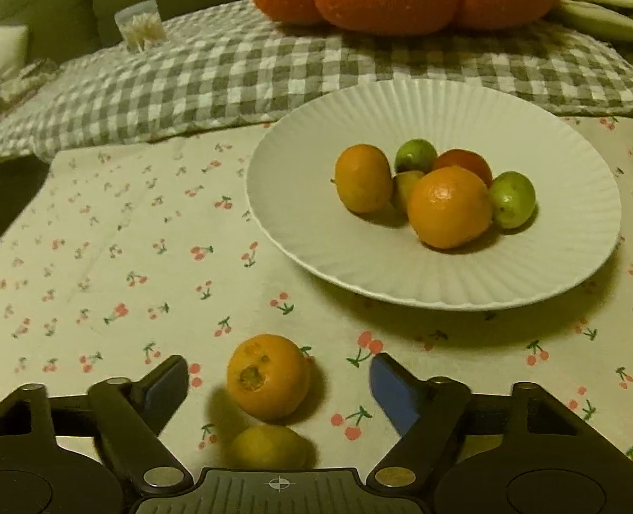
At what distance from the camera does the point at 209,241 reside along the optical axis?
0.251 meters

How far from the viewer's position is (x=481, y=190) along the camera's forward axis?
0.173m

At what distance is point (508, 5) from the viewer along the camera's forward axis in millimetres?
264

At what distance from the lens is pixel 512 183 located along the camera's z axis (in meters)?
0.183

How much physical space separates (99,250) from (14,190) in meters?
0.412

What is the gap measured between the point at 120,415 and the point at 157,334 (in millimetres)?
138

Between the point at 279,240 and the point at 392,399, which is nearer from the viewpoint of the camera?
the point at 392,399

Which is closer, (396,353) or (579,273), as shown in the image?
(579,273)

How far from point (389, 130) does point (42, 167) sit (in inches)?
18.42

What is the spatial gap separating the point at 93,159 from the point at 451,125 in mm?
364

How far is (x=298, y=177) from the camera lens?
22.6cm

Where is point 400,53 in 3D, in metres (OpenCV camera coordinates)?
(0.079, -0.184, 0.320)

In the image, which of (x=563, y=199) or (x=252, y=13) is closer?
(x=563, y=199)

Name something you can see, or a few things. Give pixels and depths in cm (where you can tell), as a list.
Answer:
- yellow-green fruit [268,446]: 12.8 cm
- white ribbed plate [317,240]: 18.4 cm
- small clear container [141,26]
- orange fruit [268,376]: 14.5 cm

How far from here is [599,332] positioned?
6.00 inches

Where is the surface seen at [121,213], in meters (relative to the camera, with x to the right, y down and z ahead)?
(-0.161, -0.037, 0.298)

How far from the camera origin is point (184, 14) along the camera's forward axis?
762 mm

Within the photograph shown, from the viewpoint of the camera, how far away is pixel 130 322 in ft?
0.694
